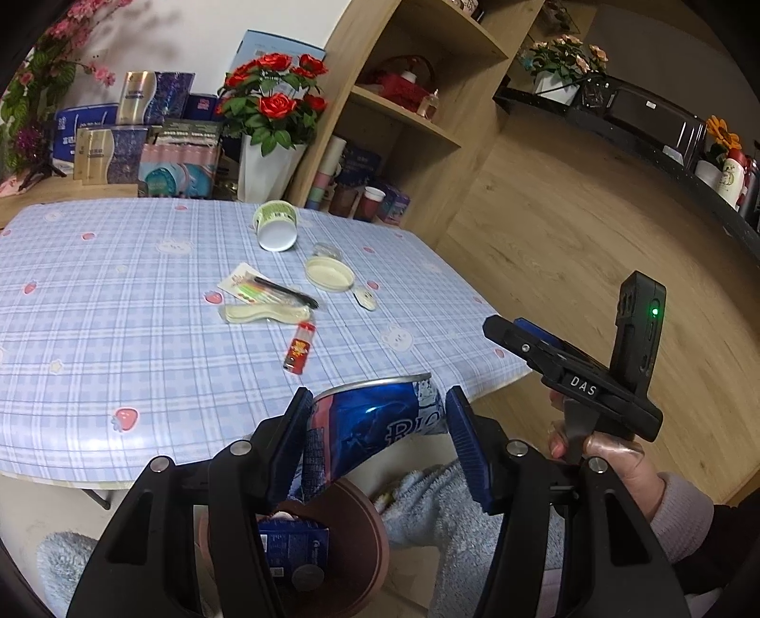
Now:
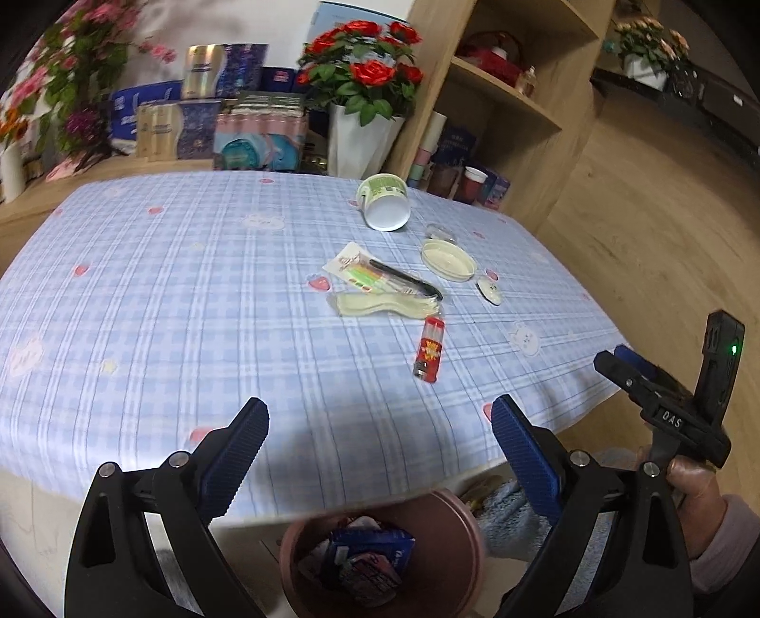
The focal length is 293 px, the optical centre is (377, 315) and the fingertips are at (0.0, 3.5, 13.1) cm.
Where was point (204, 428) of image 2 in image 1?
[126, 408]
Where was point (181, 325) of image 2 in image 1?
[108, 333]
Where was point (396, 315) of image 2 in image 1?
[273, 321]
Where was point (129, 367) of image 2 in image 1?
[71, 366]
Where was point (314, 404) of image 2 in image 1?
[203, 390]
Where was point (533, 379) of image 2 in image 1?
[401, 372]
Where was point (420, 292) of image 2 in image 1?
[298, 302]
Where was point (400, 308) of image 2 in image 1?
[276, 316]
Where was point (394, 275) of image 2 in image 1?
[275, 288]
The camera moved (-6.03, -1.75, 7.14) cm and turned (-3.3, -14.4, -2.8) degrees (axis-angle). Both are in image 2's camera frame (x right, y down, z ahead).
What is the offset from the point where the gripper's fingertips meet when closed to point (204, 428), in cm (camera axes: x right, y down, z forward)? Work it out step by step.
Match in image 1: (126, 408)
Lens distortion: too large to triangulate
Depth by eye ~ 17.5 cm
Right of the camera ~ -12.6 cm
Down from the camera ~ 8.2 cm
Offset = (right, down, depth) - fingertips = (-12.6, 8.2, 17.5) - (0.0, 3.5, 13.1) = (-12.6, 4.7, 4.4) cm
Between the fingers? no
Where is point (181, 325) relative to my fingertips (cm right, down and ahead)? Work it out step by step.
Match in image 1: (108, 333)
Lens distortion: too large to triangulate
Depth by eye ~ 22.7 cm
Right of the camera ~ -18.3 cm
Down from the camera ~ 0.9 cm
Offset = (right, down, depth) - fingertips = (-18.3, 0.9, 22.7) - (0.0, 3.5, 13.1) = (-18.3, -2.6, 9.6) cm
Between the fingers? no
